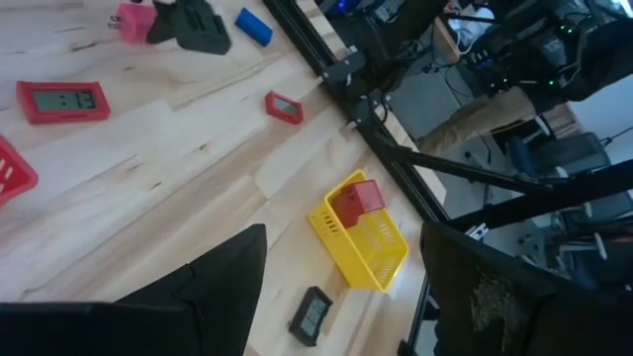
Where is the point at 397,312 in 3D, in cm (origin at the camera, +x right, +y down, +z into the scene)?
(12.7, 21.4, 51.8)

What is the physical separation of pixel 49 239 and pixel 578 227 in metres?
4.426

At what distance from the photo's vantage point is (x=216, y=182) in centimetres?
38.5

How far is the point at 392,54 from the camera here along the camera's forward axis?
1.760ft

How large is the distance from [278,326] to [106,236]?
203mm

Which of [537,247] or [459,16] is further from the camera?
[537,247]

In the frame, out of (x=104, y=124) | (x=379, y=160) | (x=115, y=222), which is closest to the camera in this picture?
(x=115, y=222)

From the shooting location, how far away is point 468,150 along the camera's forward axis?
3552 millimetres

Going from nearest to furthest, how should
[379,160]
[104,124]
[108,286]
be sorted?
1. [108,286]
2. [104,124]
3. [379,160]

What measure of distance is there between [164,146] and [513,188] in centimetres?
57.6

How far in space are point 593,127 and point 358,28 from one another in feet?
9.105

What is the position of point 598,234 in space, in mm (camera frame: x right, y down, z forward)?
(2874, 551, 3246)

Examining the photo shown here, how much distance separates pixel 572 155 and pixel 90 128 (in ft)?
13.518

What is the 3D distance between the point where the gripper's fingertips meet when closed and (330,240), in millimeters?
345

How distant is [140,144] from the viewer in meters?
0.341

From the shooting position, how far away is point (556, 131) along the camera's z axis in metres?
3.506

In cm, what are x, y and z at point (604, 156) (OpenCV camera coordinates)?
(283.6, -24.2, 313.6)

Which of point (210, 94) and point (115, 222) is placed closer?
point (115, 222)

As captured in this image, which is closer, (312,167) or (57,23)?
(57,23)

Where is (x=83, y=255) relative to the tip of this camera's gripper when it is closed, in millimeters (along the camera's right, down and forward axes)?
(-210, 44, 160)

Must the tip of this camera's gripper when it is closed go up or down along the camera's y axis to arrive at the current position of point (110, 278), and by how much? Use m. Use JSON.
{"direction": "down", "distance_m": 0.066}

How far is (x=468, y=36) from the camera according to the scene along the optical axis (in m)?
1.743

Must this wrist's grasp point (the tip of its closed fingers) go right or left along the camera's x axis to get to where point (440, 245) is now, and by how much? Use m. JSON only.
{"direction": "right", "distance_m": 0.025}

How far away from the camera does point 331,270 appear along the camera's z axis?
1.502ft

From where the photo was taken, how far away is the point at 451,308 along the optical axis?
8.7 cm

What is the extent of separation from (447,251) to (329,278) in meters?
0.379

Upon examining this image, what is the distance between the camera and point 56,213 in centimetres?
26.8
